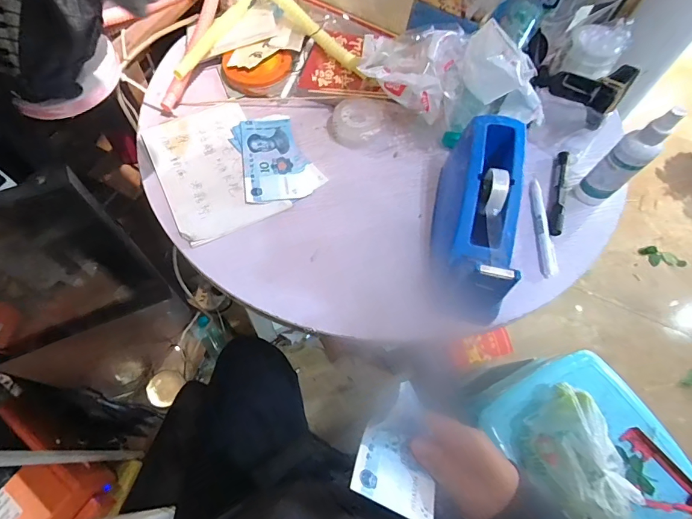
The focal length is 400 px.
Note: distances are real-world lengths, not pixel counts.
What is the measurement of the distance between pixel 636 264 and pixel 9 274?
1.803 meters

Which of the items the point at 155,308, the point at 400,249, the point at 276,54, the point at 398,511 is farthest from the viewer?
the point at 155,308

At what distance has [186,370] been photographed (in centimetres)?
107.1

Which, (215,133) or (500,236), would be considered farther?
(215,133)

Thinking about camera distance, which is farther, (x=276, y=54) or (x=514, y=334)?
(x=514, y=334)

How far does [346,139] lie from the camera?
1.799 ft

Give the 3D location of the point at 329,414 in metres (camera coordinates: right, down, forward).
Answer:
(-0.051, 0.426, 1.103)

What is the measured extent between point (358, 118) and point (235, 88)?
19.2 cm

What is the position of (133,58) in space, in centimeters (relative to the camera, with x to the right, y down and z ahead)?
(-29.9, -28.2, 53.2)

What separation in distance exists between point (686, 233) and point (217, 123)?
150.9cm

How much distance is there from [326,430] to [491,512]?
82.7cm

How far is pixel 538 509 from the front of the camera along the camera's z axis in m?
0.340

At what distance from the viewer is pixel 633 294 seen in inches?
52.08

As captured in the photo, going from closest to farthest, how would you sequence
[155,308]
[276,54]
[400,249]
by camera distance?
[400,249], [276,54], [155,308]

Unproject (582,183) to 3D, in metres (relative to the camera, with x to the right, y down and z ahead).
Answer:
(0.291, -0.095, 0.537)

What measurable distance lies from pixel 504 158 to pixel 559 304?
3.109ft

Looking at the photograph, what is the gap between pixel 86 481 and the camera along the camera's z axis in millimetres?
717

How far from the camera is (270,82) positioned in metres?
0.571

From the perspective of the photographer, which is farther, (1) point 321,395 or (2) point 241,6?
(1) point 321,395

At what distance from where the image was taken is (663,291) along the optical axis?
1.339 m

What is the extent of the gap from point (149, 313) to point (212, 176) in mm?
675

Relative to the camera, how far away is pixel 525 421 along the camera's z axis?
669mm

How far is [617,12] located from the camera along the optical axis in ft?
2.197
